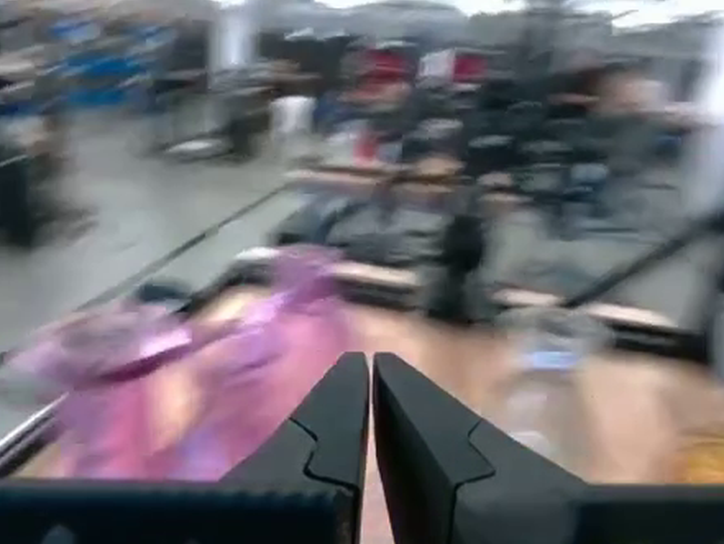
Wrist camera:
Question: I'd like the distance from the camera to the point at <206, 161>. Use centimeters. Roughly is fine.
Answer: approx. 604 centimeters

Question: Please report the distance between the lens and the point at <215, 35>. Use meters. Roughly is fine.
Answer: approx. 5.40 meters

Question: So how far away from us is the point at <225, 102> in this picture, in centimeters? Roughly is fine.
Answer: approx. 567 centimeters

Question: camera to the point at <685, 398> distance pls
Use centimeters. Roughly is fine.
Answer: approx. 70 centimeters

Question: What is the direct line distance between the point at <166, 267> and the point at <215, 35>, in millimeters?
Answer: approx. 3262 millimeters

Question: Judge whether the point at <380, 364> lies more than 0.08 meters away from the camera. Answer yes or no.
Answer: yes

